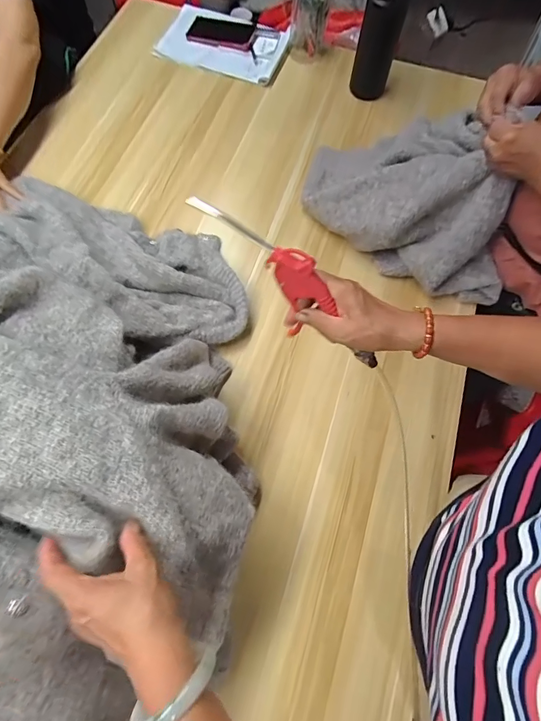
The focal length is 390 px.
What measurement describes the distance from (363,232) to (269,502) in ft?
1.621

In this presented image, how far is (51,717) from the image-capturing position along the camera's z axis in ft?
0.990

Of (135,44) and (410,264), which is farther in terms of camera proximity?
(135,44)

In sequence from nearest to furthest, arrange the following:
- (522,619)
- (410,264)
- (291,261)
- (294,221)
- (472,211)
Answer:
(522,619) → (291,261) → (472,211) → (410,264) → (294,221)

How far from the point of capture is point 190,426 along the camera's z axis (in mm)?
470

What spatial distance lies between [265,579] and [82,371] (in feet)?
1.381

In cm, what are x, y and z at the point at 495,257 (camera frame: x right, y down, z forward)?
(41.2, -18.9, 72.2)

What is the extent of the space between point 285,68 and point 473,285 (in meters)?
0.668

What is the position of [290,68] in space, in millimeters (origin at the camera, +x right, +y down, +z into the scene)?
(45, -677, 916)

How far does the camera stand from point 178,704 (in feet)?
0.900

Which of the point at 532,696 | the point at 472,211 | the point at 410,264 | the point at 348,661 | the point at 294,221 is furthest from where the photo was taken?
the point at 294,221

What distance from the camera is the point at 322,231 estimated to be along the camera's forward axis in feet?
2.511

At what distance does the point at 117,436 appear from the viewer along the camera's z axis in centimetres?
37.8

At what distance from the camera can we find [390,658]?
0.537m

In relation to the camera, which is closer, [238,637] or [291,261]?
[291,261]

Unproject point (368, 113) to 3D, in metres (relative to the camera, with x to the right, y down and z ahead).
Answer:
(0.232, -0.587, 0.939)

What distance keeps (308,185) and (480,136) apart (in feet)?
0.998

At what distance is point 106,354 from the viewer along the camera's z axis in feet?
1.505

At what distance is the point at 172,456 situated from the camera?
1.374ft

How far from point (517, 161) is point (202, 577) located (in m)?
0.680

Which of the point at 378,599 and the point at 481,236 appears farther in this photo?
the point at 481,236

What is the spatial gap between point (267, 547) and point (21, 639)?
14.35 inches

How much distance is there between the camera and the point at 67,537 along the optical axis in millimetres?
347
